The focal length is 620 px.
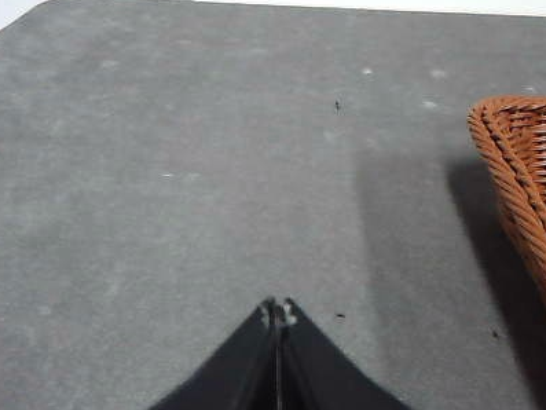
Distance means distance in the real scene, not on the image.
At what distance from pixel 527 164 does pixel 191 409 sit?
0.33 metres

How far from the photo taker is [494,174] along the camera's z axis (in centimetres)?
30.3

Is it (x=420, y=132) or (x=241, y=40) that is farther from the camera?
(x=241, y=40)

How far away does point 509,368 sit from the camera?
277 mm

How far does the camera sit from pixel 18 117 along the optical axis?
1.525 feet

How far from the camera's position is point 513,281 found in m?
0.33

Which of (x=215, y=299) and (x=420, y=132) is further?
(x=420, y=132)

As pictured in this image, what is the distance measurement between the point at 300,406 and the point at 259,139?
361 mm

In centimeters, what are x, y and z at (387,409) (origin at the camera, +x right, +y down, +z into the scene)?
(1.6, 2.8, 8.6)

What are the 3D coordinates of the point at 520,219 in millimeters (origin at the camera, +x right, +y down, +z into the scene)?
(107, 6, 270)

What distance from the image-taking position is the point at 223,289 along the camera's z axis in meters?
0.31

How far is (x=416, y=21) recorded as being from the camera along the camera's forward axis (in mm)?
701

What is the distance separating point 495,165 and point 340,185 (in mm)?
116

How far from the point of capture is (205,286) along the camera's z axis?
1.033ft

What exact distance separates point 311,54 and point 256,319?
0.52 metres

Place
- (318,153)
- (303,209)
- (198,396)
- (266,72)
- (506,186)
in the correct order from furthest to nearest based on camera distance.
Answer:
(266,72) > (318,153) > (303,209) > (506,186) > (198,396)

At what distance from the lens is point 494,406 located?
25.9 centimetres

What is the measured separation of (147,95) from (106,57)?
103mm

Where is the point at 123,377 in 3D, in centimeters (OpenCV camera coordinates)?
(-6.3, 7.3, 26.6)

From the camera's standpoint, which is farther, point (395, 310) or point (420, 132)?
point (420, 132)

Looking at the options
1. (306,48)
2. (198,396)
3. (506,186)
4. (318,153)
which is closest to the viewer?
(198,396)

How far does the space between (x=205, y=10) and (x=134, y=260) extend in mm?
462

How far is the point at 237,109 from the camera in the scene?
0.49 meters
